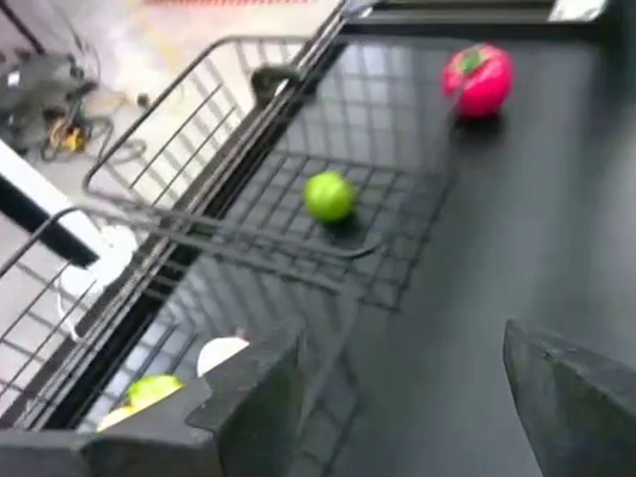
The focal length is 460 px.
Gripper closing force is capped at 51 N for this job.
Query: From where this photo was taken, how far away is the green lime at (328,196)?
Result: 42.1 cm.
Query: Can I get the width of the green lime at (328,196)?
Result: 4.6 cm.
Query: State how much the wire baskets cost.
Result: The photo doesn't show what the baskets cost, so I can't tell.
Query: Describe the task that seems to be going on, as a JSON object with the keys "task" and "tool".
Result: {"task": "moving produce-like items into or out of wire baskets", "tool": "two-fingered gripper"}
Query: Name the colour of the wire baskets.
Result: Black or dark grey
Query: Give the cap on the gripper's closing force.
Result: 51 N
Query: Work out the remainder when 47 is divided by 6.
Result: The remainder is 5, because 6 times 7 is 42 and 47 minus 42 is 5.
